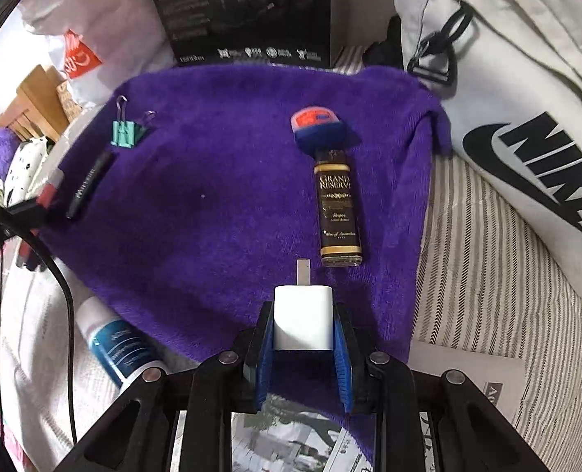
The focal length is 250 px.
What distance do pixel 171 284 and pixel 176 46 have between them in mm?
301

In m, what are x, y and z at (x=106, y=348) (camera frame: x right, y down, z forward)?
(-0.107, 0.063, 0.105)

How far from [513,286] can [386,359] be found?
0.138m

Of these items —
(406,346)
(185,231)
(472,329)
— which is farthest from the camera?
(185,231)

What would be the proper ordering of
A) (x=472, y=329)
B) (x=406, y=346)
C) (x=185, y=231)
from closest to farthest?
(x=406, y=346) → (x=472, y=329) → (x=185, y=231)

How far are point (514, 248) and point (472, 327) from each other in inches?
2.98

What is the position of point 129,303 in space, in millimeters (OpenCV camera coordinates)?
(-86, 35, 111)

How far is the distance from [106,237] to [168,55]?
26.7 cm

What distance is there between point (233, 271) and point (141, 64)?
0.323 metres

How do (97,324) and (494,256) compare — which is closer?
(97,324)

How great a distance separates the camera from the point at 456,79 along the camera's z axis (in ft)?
0.371

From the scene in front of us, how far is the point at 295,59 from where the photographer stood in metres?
0.228

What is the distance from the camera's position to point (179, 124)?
0.209 meters

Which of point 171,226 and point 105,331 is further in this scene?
point 171,226

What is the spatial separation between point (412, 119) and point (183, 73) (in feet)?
0.719

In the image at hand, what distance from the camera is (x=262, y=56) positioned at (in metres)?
0.235

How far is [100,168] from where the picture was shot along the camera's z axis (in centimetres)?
19.3

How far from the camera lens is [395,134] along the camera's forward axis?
156mm

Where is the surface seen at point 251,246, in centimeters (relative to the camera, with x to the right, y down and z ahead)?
(-2.4, 0.6, 15.2)

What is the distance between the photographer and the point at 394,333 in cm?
9.4

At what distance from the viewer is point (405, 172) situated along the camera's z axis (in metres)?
0.137

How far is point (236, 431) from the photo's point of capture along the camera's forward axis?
11.3 cm

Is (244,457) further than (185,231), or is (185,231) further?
(185,231)
